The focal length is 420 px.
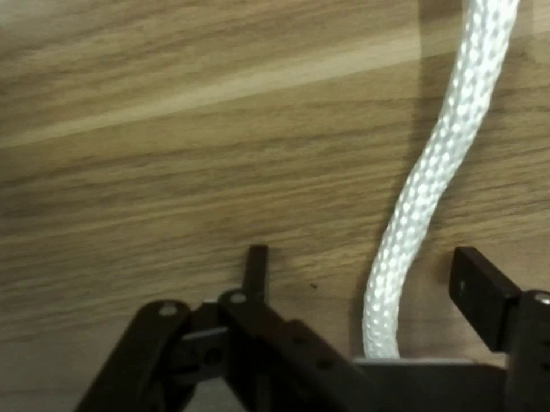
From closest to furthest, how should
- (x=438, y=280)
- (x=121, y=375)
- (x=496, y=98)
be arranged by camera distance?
1. (x=121, y=375)
2. (x=496, y=98)
3. (x=438, y=280)

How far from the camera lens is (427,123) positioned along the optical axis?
0.149 metres

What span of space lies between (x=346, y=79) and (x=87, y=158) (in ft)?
0.314

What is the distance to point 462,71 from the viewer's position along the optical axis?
128 millimetres

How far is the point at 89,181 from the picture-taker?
0.155 meters

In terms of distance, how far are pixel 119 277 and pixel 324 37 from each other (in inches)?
4.63

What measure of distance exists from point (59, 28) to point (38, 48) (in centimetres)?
1.0

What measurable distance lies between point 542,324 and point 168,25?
5.46 inches

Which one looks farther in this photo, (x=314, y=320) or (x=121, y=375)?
(x=314, y=320)

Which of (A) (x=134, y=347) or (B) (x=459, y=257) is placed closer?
(A) (x=134, y=347)

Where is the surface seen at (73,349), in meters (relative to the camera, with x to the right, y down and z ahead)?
(-0.084, 0.060, 0.176)

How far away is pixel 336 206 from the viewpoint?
0.518 feet

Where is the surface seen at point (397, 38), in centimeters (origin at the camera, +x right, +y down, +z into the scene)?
(4.1, -5.7, 14.1)

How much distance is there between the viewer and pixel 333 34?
14.1 cm

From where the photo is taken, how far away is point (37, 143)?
5.94 inches

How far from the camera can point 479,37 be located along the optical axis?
0.123 meters

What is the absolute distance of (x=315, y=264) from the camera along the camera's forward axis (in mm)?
165

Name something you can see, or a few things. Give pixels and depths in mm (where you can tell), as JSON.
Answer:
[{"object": "white rope", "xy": [425, 189]}, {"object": "wooden table", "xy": [145, 194], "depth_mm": 156}]
